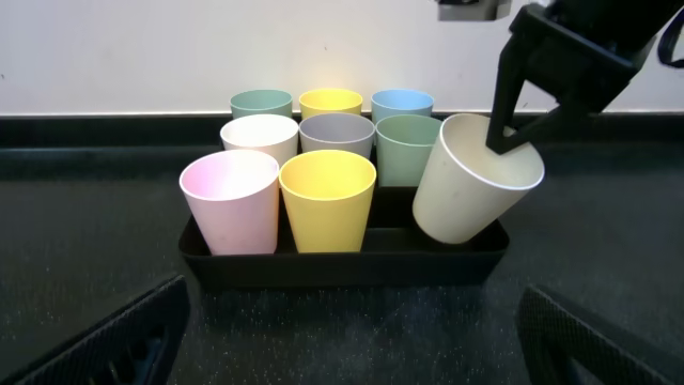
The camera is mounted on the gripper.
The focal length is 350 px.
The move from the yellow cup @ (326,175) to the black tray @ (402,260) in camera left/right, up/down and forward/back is 59 mm to the right, 67 mm down and 39 mm back.
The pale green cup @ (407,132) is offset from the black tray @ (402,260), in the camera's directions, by 26 mm to the right, 116 mm up and 102 mm forward.
